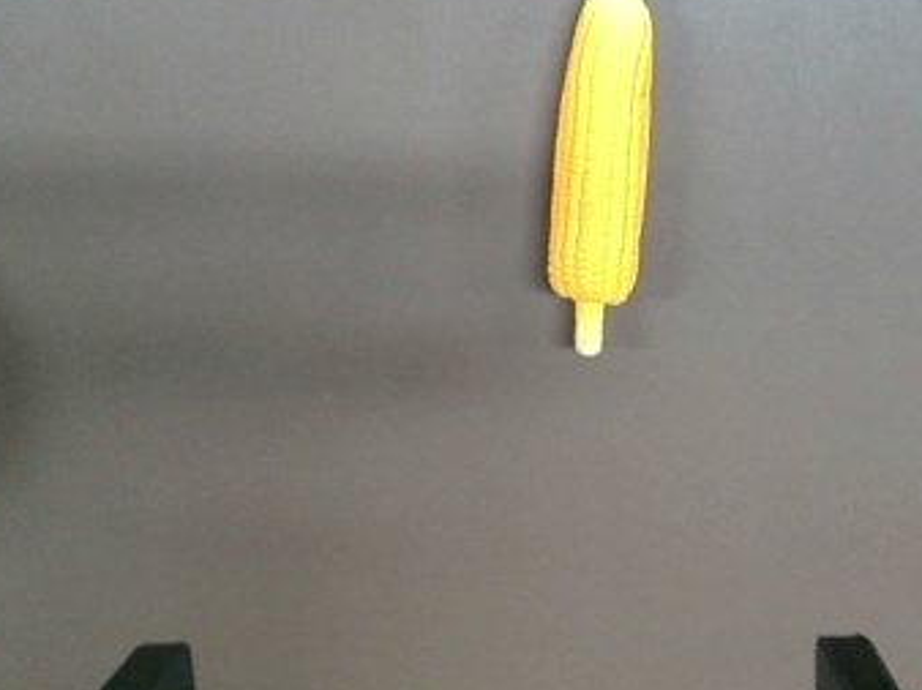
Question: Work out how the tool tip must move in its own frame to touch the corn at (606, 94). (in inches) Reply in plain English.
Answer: The fingertips will meet the corn at (606, 94) after a gripper-frame move of 1.1 in right, 4.1 in up and 14.3 in forward.

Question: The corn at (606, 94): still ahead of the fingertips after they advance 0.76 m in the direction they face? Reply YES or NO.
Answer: NO

